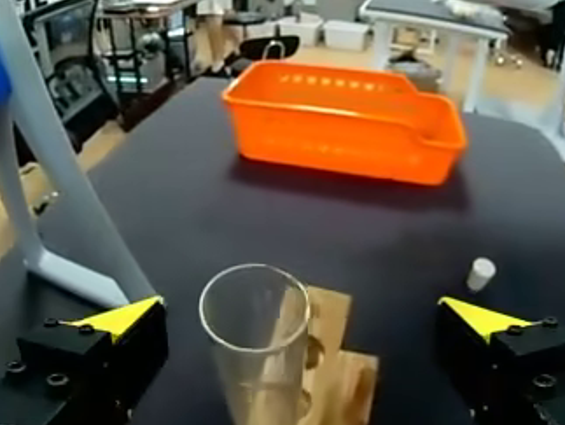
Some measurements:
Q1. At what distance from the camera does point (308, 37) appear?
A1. 3293 millimetres

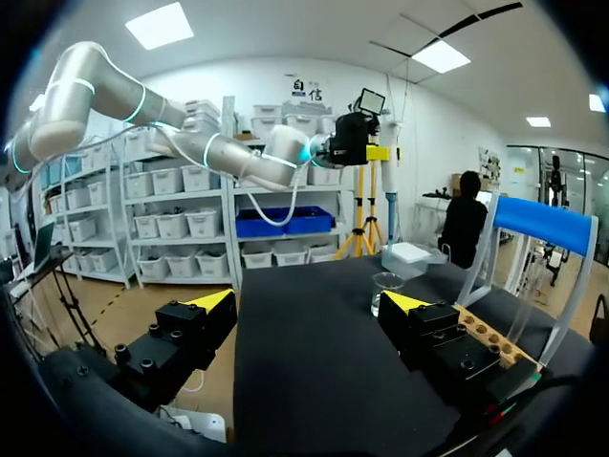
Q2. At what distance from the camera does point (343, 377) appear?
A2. 240 millimetres

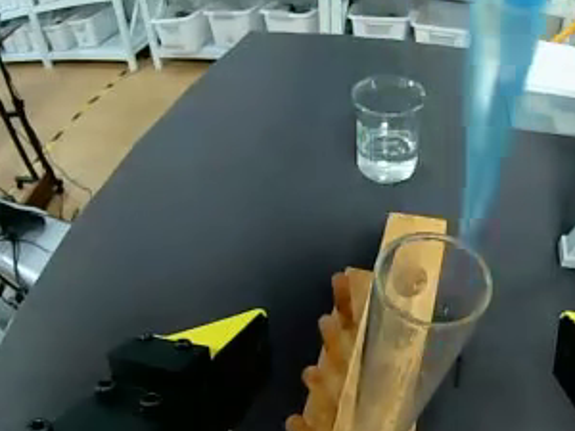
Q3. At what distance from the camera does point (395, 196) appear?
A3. 363 millimetres

